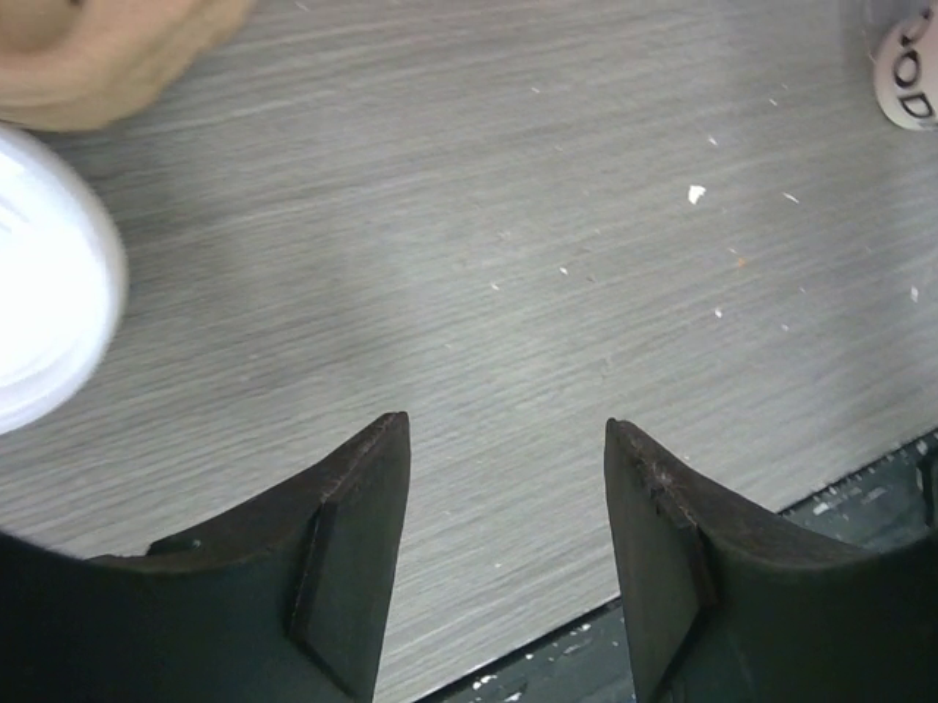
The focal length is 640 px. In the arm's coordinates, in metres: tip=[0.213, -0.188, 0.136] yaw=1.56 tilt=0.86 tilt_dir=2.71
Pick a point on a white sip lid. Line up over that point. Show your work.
White sip lid: pixel (9, 249)
Going straight down, the gripper lands at: (379, 369)
Offset right in the image: about -0.112 m
Offset up in the image: about 0.045 m
Image right, in the arm's axes = (cos(yaw), sin(yaw)) = (cos(1.56), sin(1.56)) = (0.011, 1.000)
Image up, in the arm's axes = (-sin(yaw), cos(yaw)) = (-1.000, 0.011)
Move = offset right * image right + offset up * image up = -0.112 * (0.011, 1.000) + 0.045 * (-1.000, 0.011) = (-0.046, -0.112) m
Target = tip + move = (0.213, -0.188) + (-0.046, -0.112) = (0.167, -0.300) m
Distance to move = sqrt((-0.046)^2 + (-0.112)^2) = 0.121 m
Lined up to begin with (within 0.02 m)? 0.121 >= 0.02, so no
